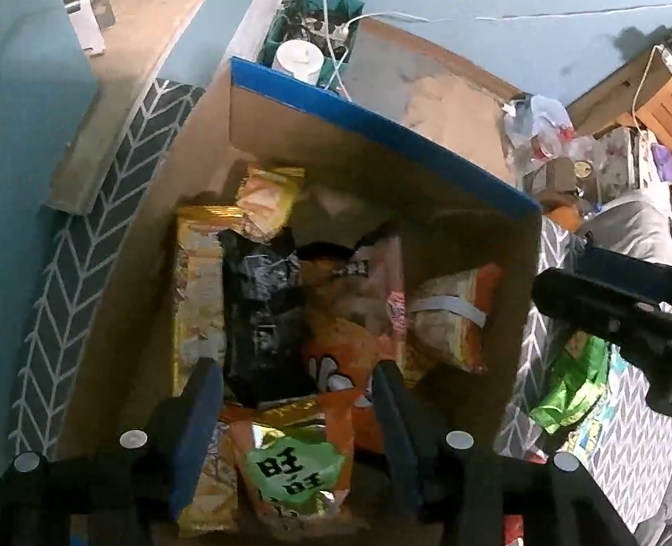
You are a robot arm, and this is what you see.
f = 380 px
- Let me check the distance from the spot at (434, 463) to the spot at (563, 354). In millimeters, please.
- Somewhere around 351 mm.
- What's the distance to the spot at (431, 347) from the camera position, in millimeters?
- Roughly 235 mm from the viewpoint.
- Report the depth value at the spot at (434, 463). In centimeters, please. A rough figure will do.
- Around 8 cm.
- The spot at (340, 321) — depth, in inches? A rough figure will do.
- It's roughly 9 in from the lens.
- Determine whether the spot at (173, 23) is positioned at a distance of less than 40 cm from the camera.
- Yes
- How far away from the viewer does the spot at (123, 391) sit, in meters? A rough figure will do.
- I'd estimate 0.23 m.
